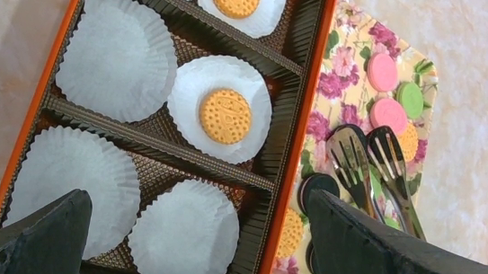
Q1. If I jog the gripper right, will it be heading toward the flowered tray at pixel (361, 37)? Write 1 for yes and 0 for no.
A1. 1

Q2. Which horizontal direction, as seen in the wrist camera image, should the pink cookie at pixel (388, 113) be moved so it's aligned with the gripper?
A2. left

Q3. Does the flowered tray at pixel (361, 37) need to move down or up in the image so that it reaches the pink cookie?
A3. down

